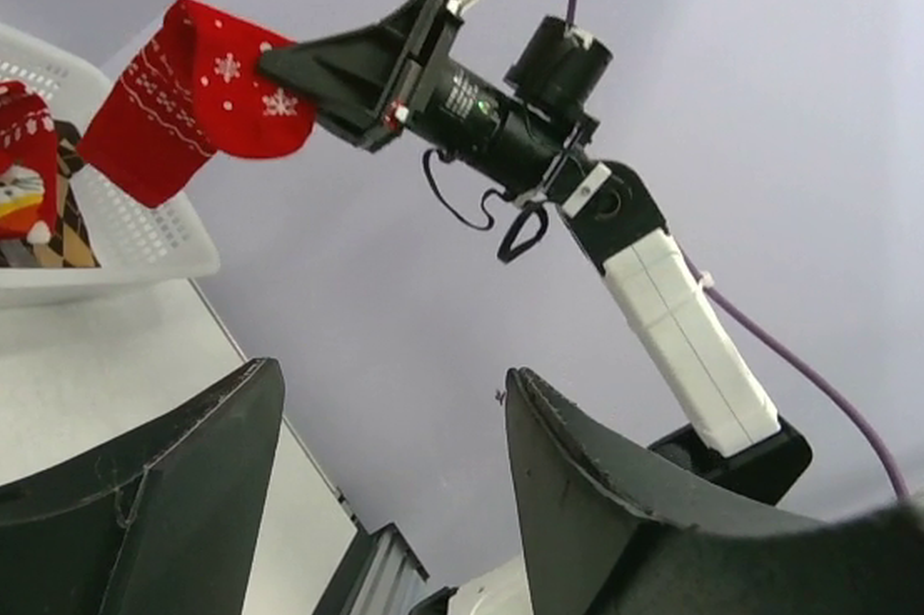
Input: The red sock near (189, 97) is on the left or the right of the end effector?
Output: left
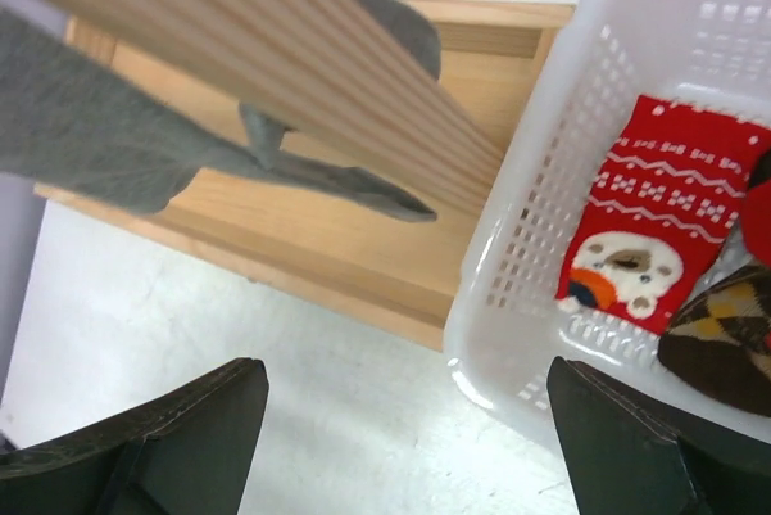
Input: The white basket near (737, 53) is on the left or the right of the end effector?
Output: right
